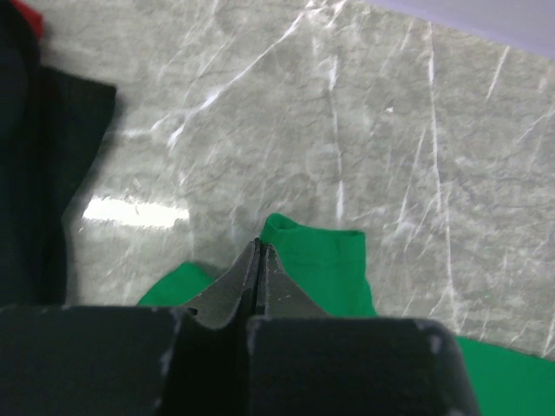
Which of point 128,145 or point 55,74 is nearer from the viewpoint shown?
point 55,74

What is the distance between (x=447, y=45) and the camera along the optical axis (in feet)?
1.06

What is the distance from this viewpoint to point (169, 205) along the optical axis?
10.10 inches

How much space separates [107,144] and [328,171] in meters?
0.17

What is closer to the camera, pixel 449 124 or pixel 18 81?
pixel 18 81

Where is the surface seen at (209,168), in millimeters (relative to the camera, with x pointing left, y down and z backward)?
(52, -32, -265)

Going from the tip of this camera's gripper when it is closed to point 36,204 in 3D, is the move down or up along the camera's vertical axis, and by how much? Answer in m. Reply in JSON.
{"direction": "up", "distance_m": 0.021}

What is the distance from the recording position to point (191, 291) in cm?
25.0

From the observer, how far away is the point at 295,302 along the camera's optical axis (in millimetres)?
83

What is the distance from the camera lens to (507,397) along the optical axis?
1.024ft

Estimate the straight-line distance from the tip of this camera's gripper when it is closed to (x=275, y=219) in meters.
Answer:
0.12

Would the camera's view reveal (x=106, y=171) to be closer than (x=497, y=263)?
Yes

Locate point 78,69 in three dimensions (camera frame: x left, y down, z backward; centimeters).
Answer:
(14.5, -10.3, -24.6)

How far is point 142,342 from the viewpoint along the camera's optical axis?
0.104ft

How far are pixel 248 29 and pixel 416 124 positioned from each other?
170mm

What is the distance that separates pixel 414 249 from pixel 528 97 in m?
0.20

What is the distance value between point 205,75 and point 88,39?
87mm

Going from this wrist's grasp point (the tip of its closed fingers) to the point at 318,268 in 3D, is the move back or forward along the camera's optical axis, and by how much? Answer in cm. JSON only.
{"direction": "forward", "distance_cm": 12.0}

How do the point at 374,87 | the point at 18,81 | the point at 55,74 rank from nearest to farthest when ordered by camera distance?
1. the point at 18,81
2. the point at 55,74
3. the point at 374,87

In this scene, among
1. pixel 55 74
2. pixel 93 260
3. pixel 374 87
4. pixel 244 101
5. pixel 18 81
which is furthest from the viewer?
pixel 374 87

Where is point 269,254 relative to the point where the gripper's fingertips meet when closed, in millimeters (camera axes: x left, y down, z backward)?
(-3, -1, 22)

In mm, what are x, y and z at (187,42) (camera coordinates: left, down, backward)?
(70, -132, -265)

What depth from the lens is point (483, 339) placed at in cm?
31.6

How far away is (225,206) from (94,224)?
0.10 meters

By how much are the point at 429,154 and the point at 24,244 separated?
31.6 centimetres

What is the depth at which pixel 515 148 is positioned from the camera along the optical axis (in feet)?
1.10

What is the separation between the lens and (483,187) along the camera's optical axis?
0.32 m
